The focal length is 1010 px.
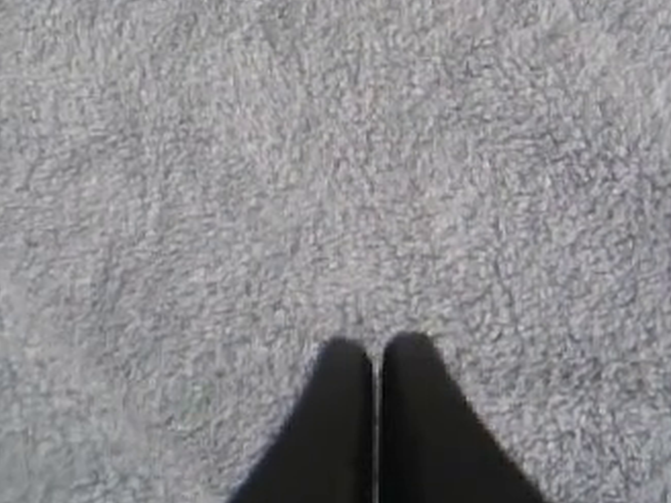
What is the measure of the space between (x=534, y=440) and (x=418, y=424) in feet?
0.47

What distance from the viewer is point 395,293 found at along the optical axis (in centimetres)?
24.4

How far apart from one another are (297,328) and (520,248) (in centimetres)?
5.7

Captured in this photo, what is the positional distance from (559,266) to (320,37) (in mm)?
84

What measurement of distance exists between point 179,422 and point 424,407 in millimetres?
164

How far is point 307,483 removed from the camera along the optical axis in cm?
8.6

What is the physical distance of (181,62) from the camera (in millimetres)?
266

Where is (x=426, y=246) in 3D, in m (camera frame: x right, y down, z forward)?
(0.022, -0.001, 0.243)

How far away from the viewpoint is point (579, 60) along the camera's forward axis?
24.0 centimetres

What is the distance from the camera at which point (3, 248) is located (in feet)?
0.89

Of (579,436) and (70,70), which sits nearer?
(579,436)

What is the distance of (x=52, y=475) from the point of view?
0.26m

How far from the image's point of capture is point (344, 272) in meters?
0.25

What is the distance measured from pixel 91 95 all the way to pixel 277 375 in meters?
0.09

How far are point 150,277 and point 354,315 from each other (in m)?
0.05

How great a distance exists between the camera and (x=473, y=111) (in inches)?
9.63

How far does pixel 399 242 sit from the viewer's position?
24.5 cm

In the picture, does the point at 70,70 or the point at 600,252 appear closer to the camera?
the point at 600,252

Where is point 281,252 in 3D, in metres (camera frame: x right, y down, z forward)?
(-0.013, 0.000, 0.252)

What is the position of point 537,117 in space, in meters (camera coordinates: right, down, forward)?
(0.049, -0.032, 0.241)
